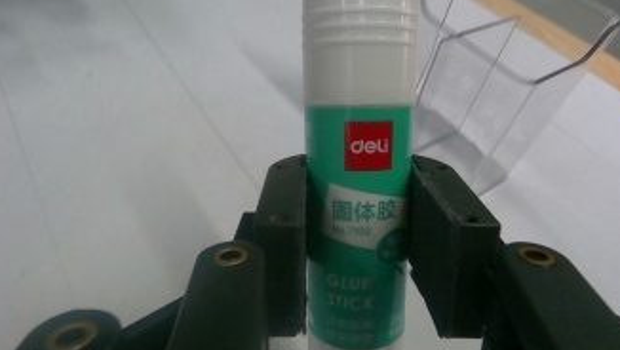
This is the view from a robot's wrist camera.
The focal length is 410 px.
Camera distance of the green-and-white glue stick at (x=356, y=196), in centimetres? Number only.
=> 8.0
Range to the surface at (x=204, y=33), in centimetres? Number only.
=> 30.2
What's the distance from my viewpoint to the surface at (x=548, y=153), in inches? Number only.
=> 10.3
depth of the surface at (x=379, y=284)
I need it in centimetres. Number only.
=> 8.5
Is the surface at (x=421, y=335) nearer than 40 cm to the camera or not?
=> yes
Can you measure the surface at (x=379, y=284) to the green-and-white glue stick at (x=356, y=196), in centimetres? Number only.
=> 2.0
